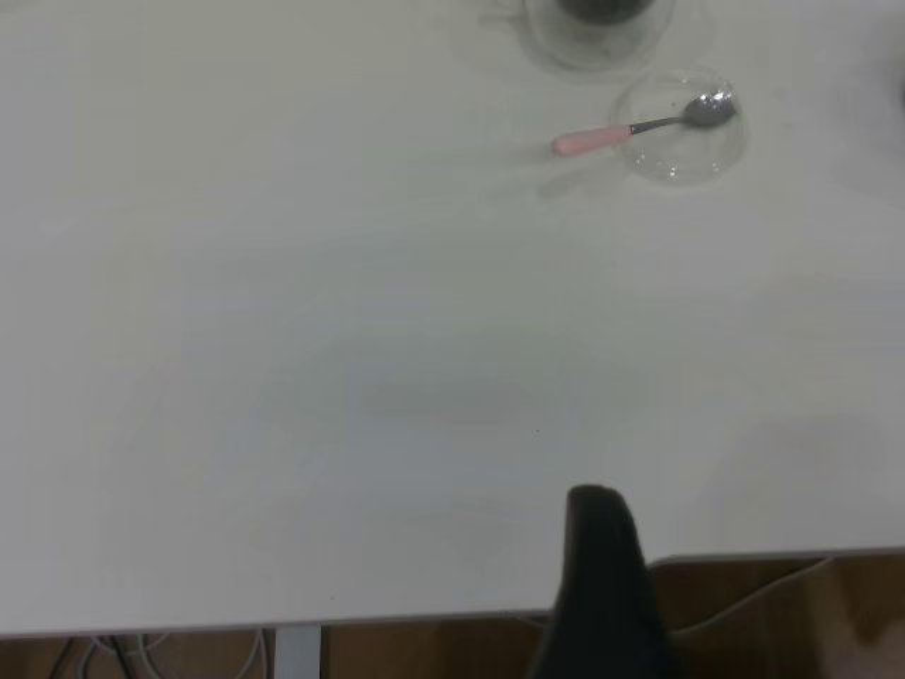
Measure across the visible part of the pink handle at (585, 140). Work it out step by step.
Real size ~ 5.4 cm
Edges: (552, 149), (629, 130)
Size in pixels = sqrt((629 - 552)**2 + (149 - 130)**2) = 79 px
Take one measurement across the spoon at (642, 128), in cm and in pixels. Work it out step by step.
Real size ~ 12.8 cm
Edges: (555, 153), (732, 104)
Size in pixels = sqrt((732 - 555)**2 + (153 - 104)**2) = 184 px
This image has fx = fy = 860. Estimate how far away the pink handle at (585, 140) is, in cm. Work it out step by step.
Distance = focal length * real size / size in pixels = 860 * 5.4 / 79 = 58.8 cm
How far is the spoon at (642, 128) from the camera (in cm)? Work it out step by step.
Distance = focal length * real size / size in pixels = 860 * 12.8 / 184 = 59.8 cm
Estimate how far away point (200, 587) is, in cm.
45.6
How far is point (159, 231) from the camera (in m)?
0.548
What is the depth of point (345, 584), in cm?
45.7
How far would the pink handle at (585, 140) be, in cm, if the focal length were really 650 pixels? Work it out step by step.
Distance = focal length * real size / size in pixels = 650 * 5.4 / 79 = 44.4 cm
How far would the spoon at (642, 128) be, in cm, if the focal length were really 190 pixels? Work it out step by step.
Distance = focal length * real size / size in pixels = 190 * 12.8 / 184 = 13.2 cm
